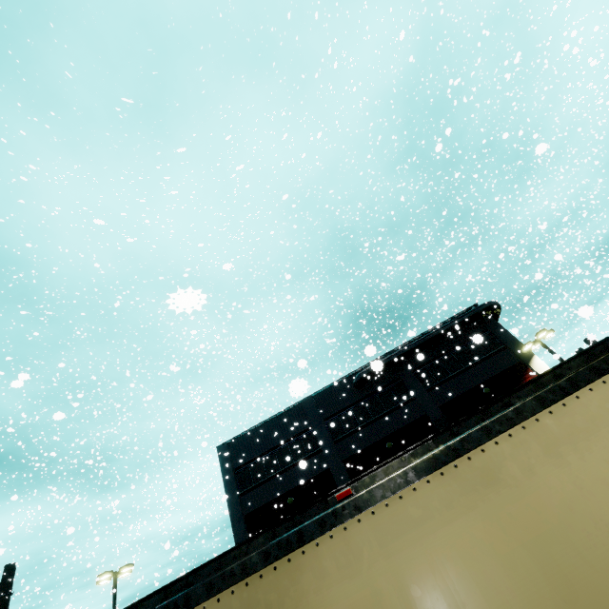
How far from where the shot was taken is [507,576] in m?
1.91

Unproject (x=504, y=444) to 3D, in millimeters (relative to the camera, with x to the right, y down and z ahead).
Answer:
(1519, 1064, 2309)

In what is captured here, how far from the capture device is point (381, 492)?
7.73 ft

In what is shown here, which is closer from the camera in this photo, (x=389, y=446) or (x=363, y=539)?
(x=363, y=539)

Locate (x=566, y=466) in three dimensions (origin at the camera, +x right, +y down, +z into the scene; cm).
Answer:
(183, 113, 213)

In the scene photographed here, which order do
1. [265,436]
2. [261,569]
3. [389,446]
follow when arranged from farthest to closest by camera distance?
[265,436] > [389,446] > [261,569]

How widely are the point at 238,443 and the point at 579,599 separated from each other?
26269 mm

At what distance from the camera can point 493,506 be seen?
6.96 feet

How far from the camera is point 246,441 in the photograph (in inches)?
985

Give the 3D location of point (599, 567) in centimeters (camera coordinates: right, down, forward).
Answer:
(176, 157, 182)

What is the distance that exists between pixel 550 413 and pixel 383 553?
163 centimetres

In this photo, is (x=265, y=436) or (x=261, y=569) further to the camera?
(x=265, y=436)

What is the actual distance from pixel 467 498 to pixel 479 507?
0.27 feet

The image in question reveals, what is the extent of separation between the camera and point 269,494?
22.1m

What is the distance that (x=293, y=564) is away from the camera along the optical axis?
227cm

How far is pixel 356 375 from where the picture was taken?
24.6 m

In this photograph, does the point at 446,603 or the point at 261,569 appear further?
the point at 261,569

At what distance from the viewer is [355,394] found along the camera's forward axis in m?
24.6

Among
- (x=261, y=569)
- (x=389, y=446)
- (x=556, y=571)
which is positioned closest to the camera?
(x=556, y=571)

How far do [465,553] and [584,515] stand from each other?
2.61ft

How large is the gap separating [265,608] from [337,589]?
0.55 meters

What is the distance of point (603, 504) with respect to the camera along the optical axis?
1966 millimetres

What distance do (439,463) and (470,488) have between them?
0.80ft
